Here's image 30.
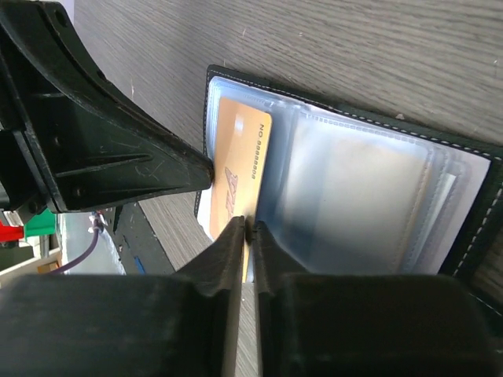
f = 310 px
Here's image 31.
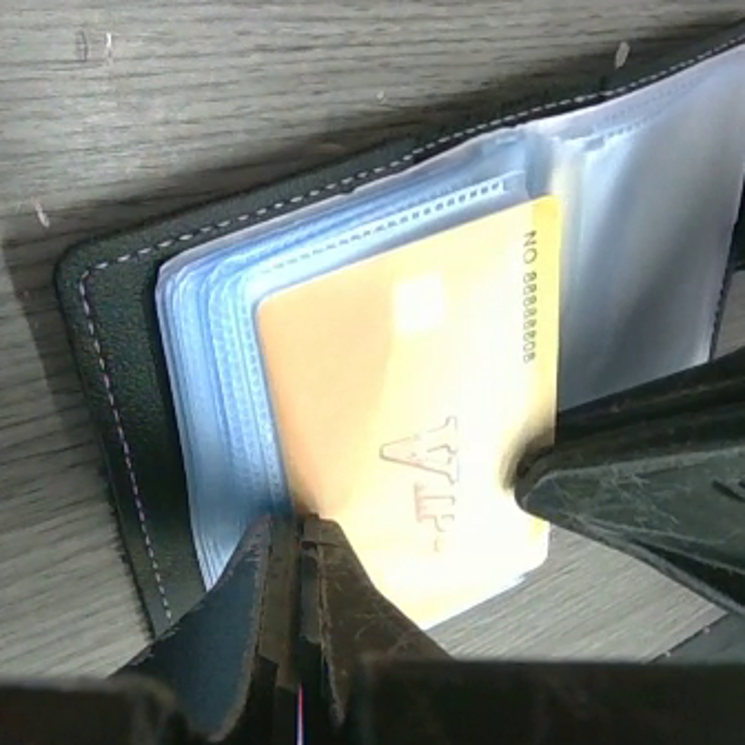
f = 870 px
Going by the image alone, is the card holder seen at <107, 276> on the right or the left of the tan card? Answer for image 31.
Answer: left
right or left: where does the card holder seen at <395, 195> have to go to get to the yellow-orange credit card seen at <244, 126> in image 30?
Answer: left
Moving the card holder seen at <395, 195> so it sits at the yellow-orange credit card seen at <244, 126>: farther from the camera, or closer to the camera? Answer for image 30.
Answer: farther
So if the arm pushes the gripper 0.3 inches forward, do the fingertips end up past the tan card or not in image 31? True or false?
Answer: false
